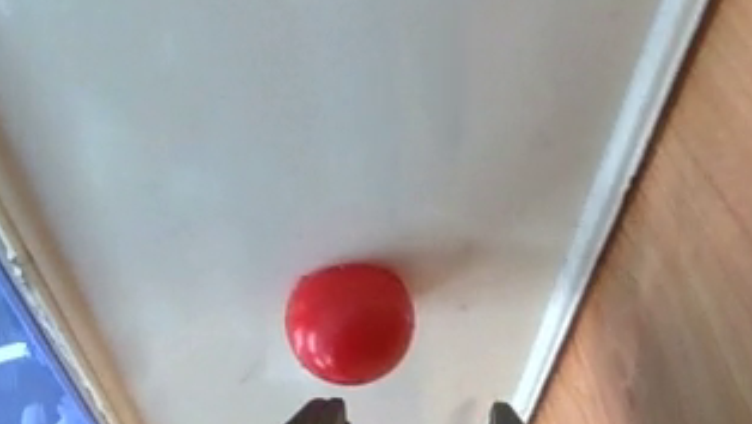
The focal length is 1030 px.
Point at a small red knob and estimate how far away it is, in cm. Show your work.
Pixel: (348, 303)
Edges: (286, 324), (413, 324)
Size in pixels = 413 - 286 = 127 px
True size ≈ 1.7 cm
Distance from the camera = focal length × true size / size in pixels = 1030 × 1.7 / 127 = 13.8 cm
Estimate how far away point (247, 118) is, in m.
0.113
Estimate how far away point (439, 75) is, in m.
0.110
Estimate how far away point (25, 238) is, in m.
0.127
